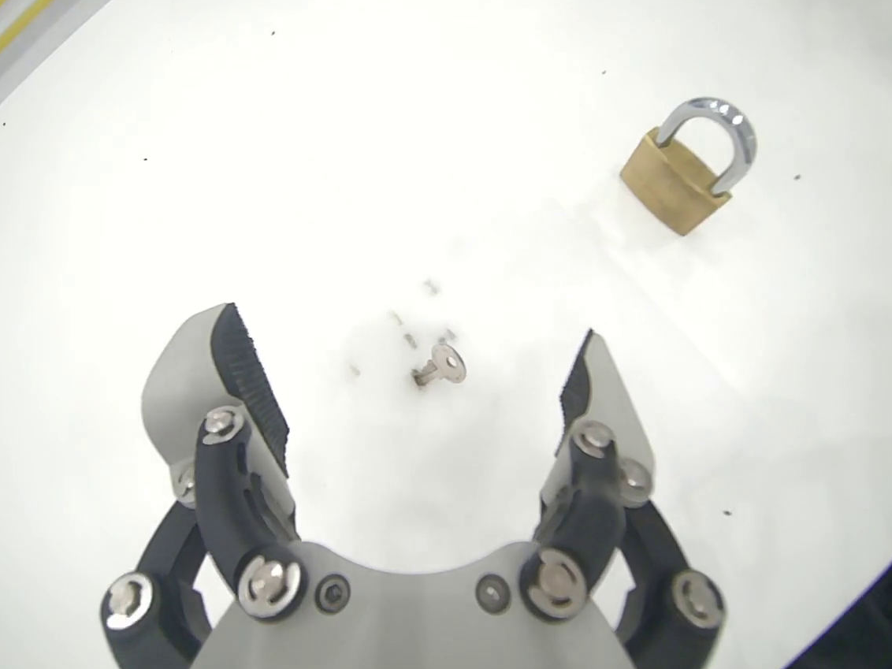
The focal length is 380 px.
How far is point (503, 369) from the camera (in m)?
0.181
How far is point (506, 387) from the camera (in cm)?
18.0
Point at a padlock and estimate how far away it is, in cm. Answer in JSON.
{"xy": [664, 172], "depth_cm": 16.2}
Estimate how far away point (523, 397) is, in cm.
17.8
